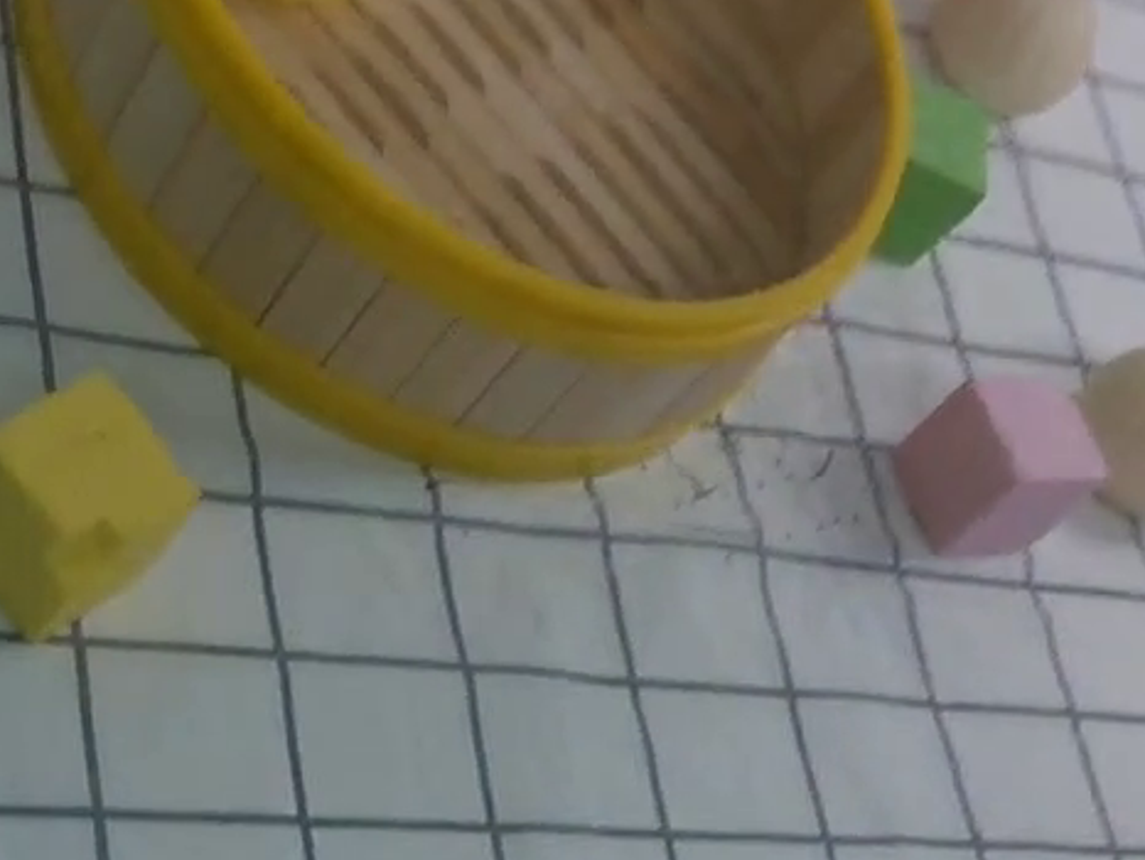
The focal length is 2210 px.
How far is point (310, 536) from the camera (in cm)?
52.4
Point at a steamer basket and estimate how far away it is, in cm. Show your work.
Pixel: (495, 187)
Edges: (65, 163), (902, 163)
Size in the image = 902 − 65 = 837 px
Real size ≈ 21.4 cm
Distance from the camera = focal length × real size / size in the image = 2210 × 21.4 / 837 = 56.5 cm
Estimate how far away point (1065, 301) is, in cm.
70.7
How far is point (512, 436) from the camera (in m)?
0.539
